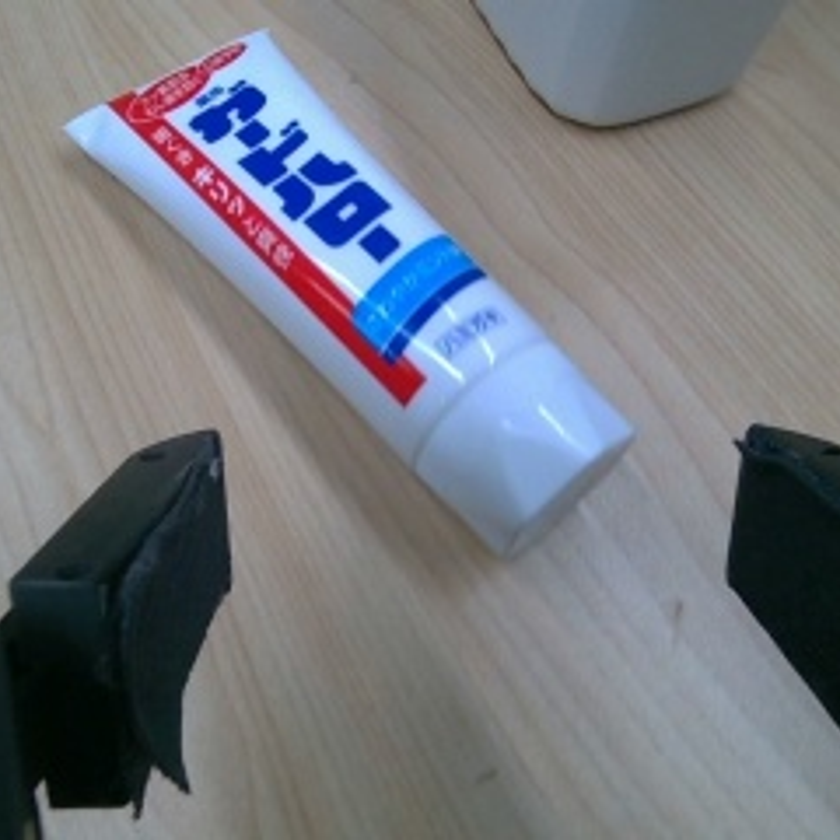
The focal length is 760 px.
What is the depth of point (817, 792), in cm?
15.6
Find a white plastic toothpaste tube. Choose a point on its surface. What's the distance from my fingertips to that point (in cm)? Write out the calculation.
Where the fingertips would meet: at (475, 464), depth ≈ 11.2 cm
White plastic toothpaste tube: at (222, 141), depth ≈ 17.7 cm
Forward = object depth - fingertip depth = 17.7 - 11.2 = 6.5 cm
Right of the fingertips ≈ -5.4 cm
Down from the fingertips ≈ -7.1 cm
Distance = sqrt(forward^2 + right^2 + down^2) = sqrt(6.5^2 + (-5.4)^2 + (-7.1)^2) = 11.0 cm
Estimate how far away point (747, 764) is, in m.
0.157
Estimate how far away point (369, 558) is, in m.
0.166
